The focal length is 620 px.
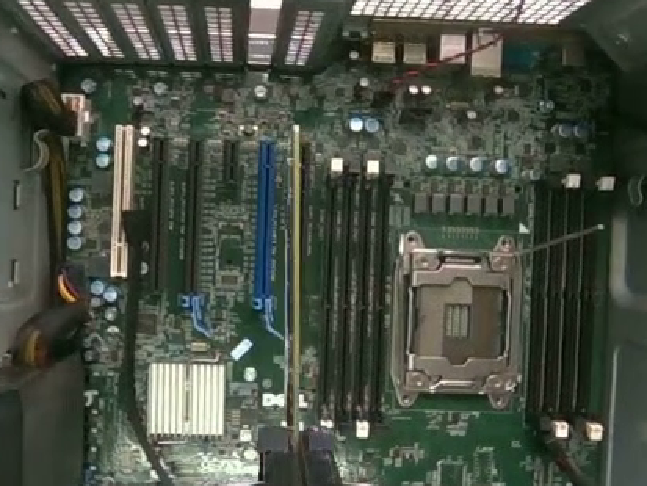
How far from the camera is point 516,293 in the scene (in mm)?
381

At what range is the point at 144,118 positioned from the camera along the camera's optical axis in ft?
1.154

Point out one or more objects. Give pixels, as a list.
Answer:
- ram (298, 268)

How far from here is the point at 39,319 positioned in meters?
0.281

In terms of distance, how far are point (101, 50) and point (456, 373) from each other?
27.3 cm

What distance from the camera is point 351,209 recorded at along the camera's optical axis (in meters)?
0.366

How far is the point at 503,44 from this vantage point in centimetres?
36.5

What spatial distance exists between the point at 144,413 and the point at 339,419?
113 millimetres

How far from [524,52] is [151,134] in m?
0.222

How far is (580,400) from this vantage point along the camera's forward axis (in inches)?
15.08

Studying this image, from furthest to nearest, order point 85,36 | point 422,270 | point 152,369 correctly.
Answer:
point 422,270
point 152,369
point 85,36

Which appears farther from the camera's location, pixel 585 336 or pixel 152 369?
pixel 585 336

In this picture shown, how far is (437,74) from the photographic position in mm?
366

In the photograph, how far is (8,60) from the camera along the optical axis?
10.63 inches

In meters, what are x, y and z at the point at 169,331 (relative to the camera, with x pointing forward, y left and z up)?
(0.354, 0.090, -0.052)

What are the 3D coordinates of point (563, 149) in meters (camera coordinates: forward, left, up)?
(0.385, -0.142, 0.056)

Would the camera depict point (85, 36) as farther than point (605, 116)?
No

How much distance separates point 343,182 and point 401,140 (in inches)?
1.73
